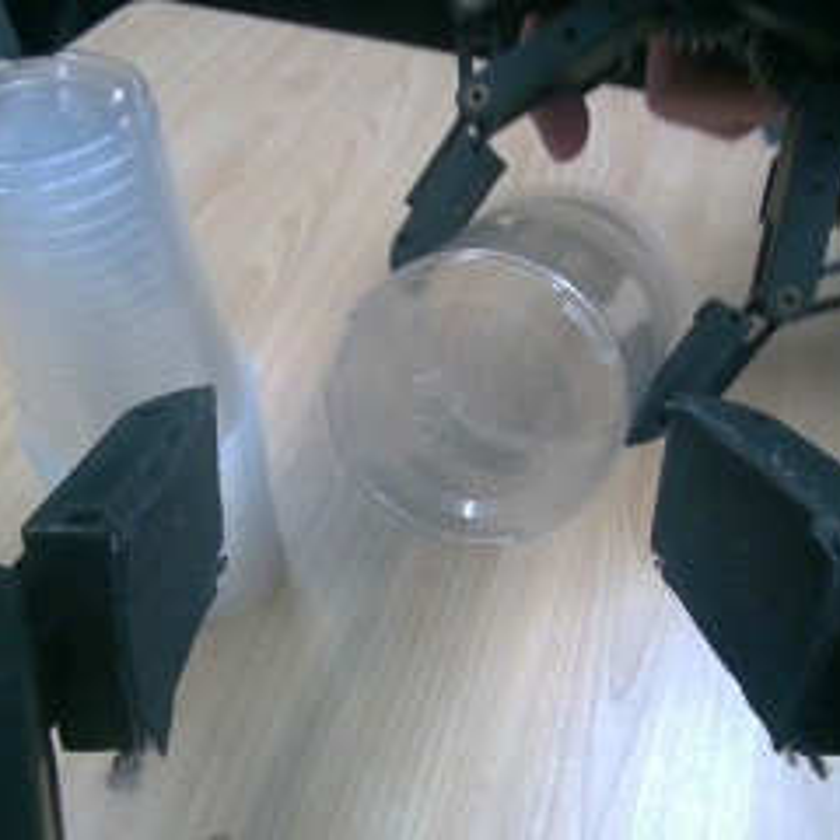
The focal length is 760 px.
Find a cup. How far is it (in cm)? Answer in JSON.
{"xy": [43, 162], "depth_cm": 14.8}
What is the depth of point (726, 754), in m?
0.251
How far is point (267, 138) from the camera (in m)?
0.491
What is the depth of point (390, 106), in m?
0.516
